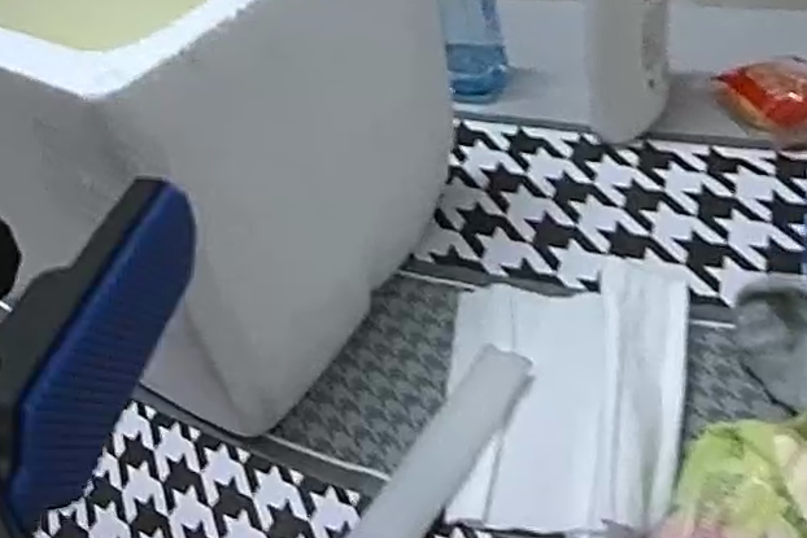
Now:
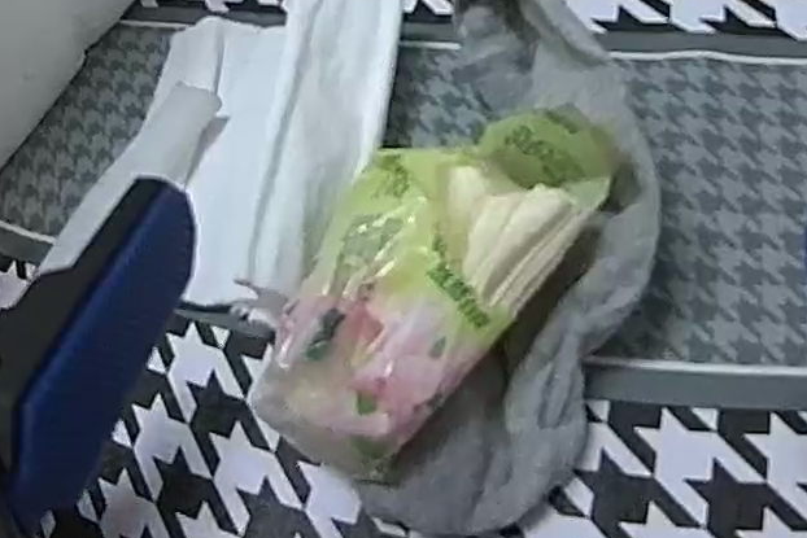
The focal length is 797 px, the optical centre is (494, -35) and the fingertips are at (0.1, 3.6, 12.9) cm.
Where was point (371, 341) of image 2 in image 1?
out of view
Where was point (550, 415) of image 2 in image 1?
out of view
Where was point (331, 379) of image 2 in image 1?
out of view
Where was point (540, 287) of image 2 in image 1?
out of view
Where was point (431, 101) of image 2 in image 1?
[706, 371]
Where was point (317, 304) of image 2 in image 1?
[688, 535]
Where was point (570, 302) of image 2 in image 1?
out of view
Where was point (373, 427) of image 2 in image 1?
out of view
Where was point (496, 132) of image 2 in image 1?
[806, 410]
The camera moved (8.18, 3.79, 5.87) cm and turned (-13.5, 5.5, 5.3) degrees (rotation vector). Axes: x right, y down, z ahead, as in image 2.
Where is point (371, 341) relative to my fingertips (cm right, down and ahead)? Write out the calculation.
In image 1: out of view, so can't triangulate
Estimated depth ≈ 13.7 cm
Right of the camera ≈ -2.3 cm
Down from the camera ≈ 7.1 cm
From the fingertips = (right, down, depth) - fingertips = (-2.3, 7.1, 13.7) - (0.1, 3.6, 12.9) = (-2.4, 3.5, 0.8) cm
Between the fingers? no
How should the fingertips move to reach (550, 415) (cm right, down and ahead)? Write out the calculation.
In image 1: out of view, so can't triangulate
Estimated depth ≈ 14.4 cm
Right of the camera ≈ 1.1 cm
Down from the camera ≈ 9.2 cm
From the fingertips = (right, down, depth) - fingertips = (1.1, 9.2, 14.4) - (0.1, 3.6, 12.9) = (1.0, 5.6, 1.5) cm
Between the fingers? no
